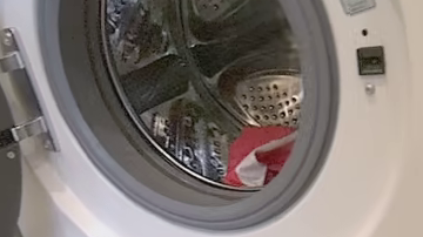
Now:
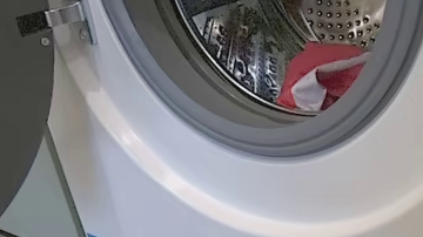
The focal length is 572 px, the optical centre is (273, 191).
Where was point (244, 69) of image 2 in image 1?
[192, 154]
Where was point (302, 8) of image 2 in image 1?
[237, 95]
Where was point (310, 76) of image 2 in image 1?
[251, 157]
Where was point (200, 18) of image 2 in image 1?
[147, 115]
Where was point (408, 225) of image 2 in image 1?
out of view
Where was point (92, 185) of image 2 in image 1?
out of view
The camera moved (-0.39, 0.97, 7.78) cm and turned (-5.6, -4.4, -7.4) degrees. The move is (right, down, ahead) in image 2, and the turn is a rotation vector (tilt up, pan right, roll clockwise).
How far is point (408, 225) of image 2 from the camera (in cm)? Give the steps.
Same point in image 1: out of view, so can't triangulate
Depth ≈ 46.5 cm
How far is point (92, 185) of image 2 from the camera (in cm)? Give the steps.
Same point in image 1: out of view, so can't triangulate
Depth ≈ 70.8 cm
